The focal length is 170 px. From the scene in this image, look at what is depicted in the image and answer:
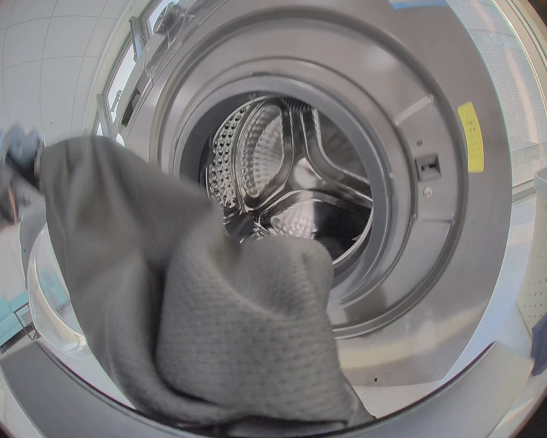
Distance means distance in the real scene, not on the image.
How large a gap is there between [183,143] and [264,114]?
1.070 feet

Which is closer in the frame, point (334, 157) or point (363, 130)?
point (363, 130)

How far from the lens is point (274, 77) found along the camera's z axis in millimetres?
129

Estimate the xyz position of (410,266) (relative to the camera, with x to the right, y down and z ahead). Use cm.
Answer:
(14.5, 5.1, 14.5)

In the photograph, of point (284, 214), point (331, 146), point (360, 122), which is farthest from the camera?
point (284, 214)

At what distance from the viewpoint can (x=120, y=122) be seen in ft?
0.82

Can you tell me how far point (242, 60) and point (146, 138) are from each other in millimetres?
235

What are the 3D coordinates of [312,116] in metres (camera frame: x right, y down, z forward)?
(0.103, -0.264, 0.382)

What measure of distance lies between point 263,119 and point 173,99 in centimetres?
31.4

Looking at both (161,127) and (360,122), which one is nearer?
(360,122)

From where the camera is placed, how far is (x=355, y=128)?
12.3cm

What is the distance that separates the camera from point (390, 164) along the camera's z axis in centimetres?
12.4

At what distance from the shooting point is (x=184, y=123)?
0.641ft

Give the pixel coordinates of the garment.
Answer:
(229, 325)

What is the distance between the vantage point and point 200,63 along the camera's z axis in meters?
0.15

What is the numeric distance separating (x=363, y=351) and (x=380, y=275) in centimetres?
16.5

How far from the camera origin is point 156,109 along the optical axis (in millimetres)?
203

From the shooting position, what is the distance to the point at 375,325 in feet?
0.61
